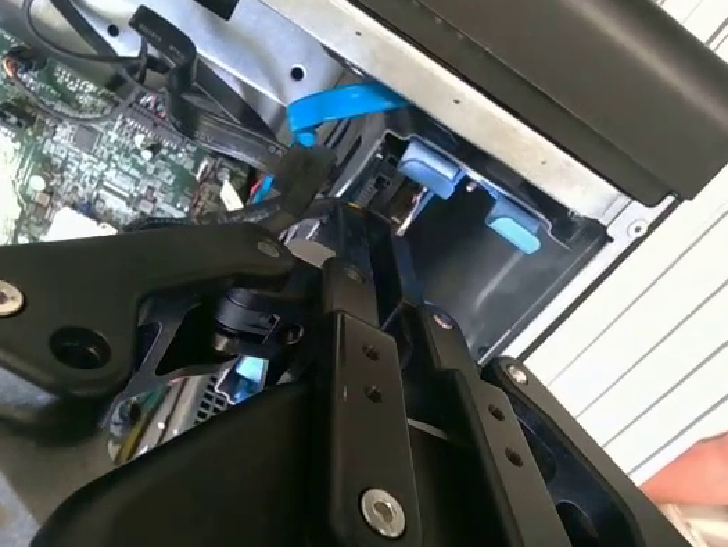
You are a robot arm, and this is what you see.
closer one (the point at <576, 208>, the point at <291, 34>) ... point at <576, 208>
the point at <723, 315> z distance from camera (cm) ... 36
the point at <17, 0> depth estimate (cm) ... 26
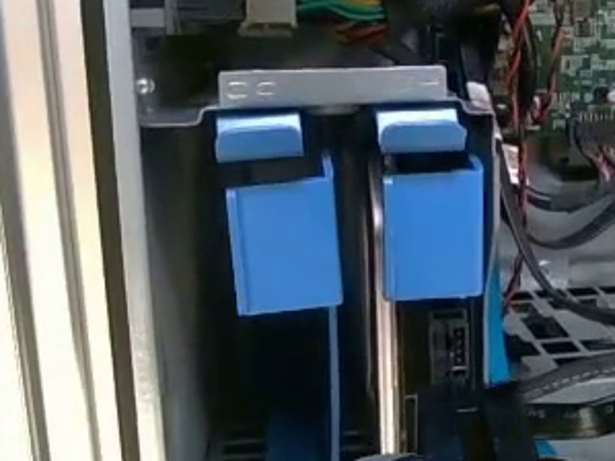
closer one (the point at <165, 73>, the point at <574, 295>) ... point at <165, 73>
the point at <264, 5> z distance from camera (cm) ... 20
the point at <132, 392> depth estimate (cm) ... 16
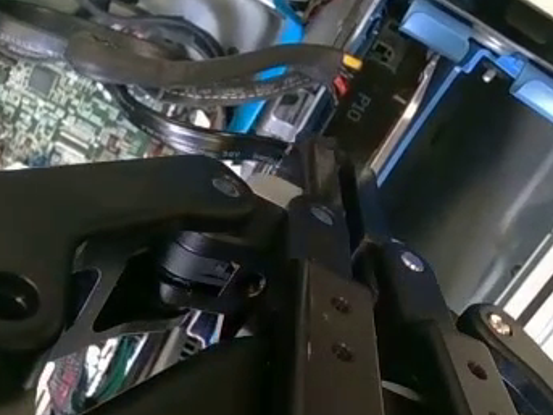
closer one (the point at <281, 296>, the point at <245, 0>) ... point at <281, 296>
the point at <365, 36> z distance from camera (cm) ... 16
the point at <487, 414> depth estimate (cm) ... 8
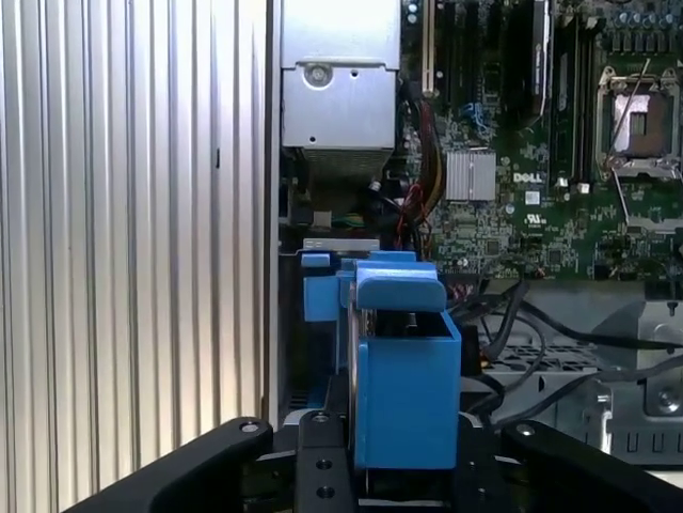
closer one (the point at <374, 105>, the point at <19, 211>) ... point at <374, 105>
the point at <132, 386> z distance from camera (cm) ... 39
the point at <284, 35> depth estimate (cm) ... 23
